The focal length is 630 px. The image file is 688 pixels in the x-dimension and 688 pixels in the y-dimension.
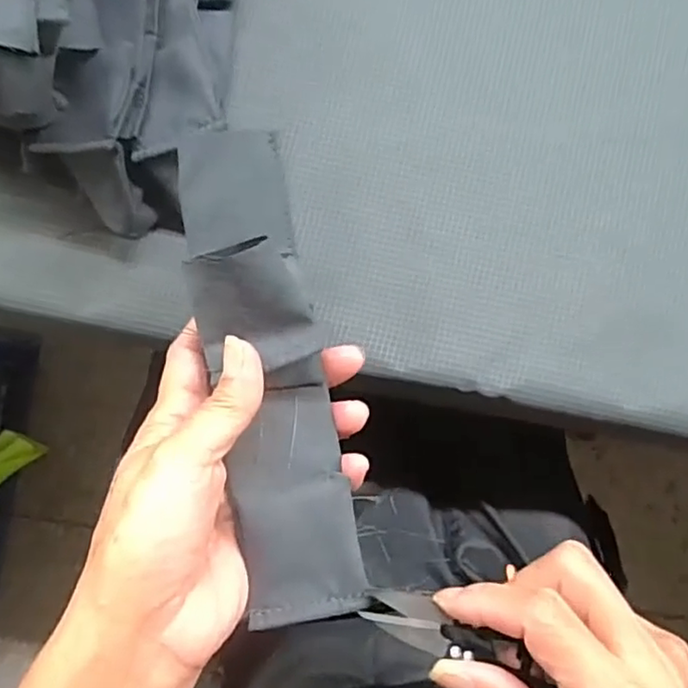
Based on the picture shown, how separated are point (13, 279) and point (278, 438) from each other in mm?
181

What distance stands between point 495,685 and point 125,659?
12.5 cm

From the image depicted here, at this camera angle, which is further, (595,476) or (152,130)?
(595,476)

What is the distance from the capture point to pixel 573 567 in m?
0.211

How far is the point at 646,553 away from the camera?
3.929 feet

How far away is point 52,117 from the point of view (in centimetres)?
29.1

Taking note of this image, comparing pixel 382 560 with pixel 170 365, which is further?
pixel 382 560

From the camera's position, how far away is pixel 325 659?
0.332 m

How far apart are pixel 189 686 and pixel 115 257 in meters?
0.213

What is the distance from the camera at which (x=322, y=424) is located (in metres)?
0.257

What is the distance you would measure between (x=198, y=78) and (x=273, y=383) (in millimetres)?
149

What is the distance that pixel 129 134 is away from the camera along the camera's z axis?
0.291 m

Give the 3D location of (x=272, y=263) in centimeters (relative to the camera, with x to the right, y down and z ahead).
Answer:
(-2.6, -3.0, 23.3)

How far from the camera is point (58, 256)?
33.2 centimetres

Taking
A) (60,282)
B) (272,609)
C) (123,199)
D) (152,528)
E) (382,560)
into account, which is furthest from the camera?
(382,560)

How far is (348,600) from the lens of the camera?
9.35 inches

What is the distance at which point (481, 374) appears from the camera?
0.333m

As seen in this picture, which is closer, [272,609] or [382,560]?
[272,609]

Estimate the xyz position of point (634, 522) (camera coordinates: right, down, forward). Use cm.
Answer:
(55.7, 34.1, 120.5)

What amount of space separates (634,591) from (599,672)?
1183 millimetres

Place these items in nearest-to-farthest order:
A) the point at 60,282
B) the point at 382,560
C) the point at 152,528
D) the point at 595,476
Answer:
1. the point at 152,528
2. the point at 60,282
3. the point at 382,560
4. the point at 595,476

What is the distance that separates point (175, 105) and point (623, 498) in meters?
1.175

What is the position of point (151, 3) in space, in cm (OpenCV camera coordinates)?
(-9.0, -15.9, 29.4)
